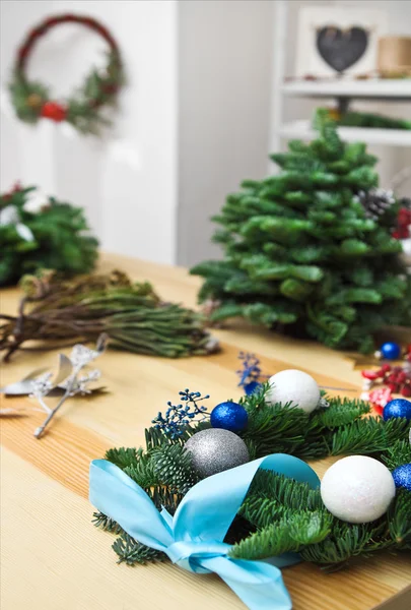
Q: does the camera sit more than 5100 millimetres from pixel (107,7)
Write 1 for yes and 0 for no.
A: 0
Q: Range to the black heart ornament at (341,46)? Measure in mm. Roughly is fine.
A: 3004 millimetres
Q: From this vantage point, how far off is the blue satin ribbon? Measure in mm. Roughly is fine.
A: 849 millimetres
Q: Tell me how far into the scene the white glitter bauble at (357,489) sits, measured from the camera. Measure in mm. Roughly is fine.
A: 839 millimetres
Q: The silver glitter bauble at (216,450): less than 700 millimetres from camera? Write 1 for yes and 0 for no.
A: 0
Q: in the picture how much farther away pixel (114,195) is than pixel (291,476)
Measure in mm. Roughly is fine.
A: 3078 millimetres
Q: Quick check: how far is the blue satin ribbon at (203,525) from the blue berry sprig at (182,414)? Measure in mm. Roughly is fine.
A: 133 millimetres
